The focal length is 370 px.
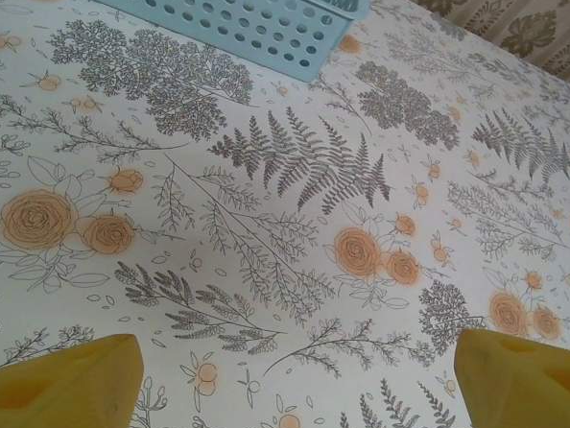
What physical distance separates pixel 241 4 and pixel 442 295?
28.0cm

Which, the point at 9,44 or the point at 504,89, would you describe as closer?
the point at 9,44

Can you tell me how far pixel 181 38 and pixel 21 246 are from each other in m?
0.212

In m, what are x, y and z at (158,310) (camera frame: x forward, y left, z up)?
(0.226, 0.076, -0.058)

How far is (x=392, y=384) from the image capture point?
0.253 meters

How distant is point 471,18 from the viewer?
510 millimetres

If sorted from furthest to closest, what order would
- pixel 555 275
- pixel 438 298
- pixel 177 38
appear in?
1. pixel 555 275
2. pixel 177 38
3. pixel 438 298

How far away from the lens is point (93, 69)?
0.926 feet

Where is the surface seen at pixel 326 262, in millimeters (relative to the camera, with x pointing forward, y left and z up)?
(277, -31, -36)

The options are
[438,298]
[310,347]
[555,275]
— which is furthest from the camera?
[555,275]

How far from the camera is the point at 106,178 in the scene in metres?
0.250

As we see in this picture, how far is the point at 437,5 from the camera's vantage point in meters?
0.504

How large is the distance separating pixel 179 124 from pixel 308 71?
0.420 feet

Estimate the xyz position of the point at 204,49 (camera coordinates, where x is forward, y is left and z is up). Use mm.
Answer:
(328, 70, 145)

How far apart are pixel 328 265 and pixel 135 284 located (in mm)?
132

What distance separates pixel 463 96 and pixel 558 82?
0.216 meters

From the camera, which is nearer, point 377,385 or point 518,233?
point 377,385

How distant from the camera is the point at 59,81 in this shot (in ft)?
0.883

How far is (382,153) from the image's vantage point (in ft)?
1.134

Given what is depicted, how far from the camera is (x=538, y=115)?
1.536 feet

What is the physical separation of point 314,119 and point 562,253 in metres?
0.286

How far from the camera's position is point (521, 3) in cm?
48.1
